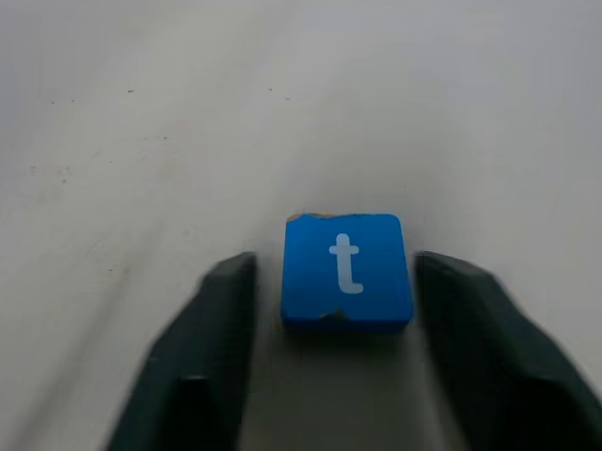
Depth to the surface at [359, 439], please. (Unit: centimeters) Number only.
7.9
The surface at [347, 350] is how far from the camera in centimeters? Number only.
9.1
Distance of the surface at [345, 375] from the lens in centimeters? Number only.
8.7
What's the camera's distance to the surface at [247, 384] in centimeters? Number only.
8.5
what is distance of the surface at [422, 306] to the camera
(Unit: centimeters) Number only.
9.7
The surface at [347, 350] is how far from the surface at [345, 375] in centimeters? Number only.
0.6
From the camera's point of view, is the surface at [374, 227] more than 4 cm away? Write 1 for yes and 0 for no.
1
